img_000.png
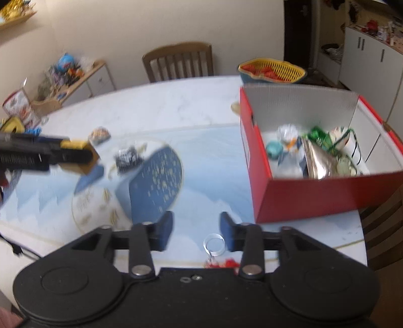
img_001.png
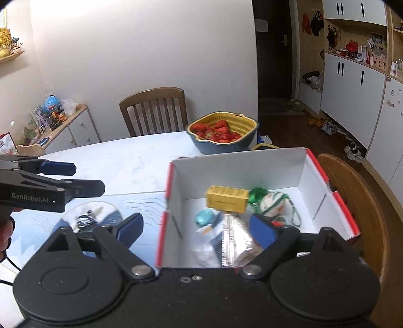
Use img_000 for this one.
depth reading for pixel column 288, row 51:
2.19 metres
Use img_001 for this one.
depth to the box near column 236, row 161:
0.35 metres
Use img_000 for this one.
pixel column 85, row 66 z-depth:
0.98 metres
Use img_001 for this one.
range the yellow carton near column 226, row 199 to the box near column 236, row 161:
0.09 metres
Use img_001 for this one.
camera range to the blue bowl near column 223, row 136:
0.48 metres
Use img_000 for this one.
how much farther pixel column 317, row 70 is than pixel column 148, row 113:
1.65 metres
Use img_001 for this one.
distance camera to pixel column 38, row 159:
0.18 metres
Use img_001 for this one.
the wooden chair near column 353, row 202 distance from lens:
0.35 metres
